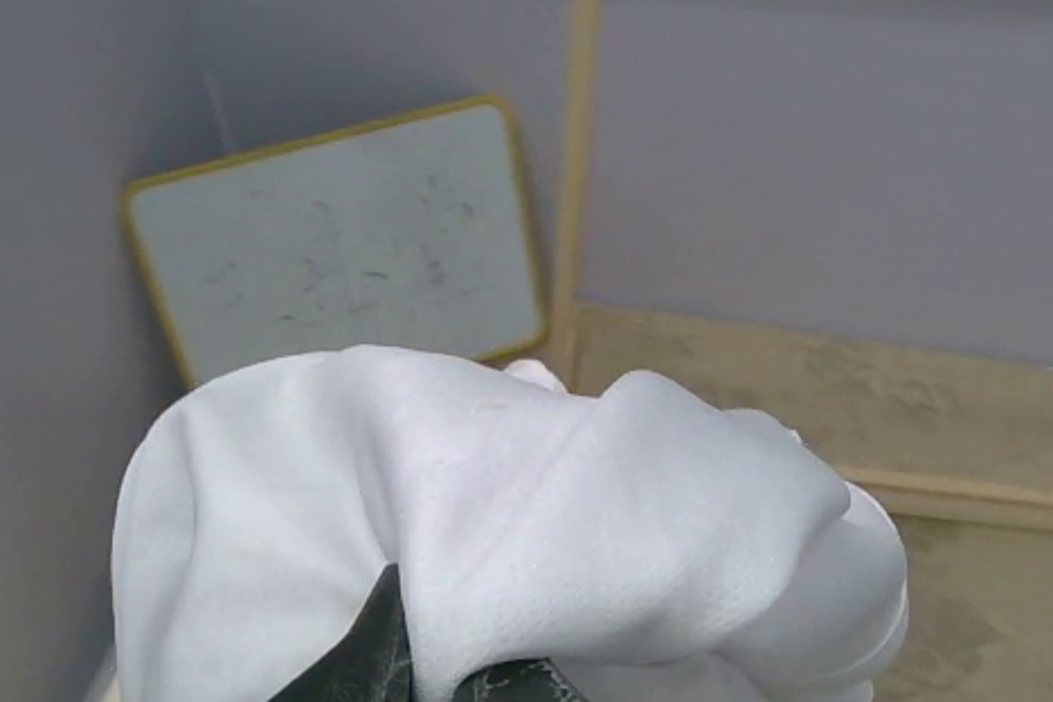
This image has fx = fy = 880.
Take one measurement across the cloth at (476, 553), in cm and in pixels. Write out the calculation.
Actual size ≈ 13.3 cm
Edges: (116, 531), (904, 581)
Apparent size = sqrt((904 - 116)^2 + (581 - 531)^2) = 790 px
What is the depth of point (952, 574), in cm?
66.4
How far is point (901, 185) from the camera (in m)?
0.672
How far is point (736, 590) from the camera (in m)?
0.122
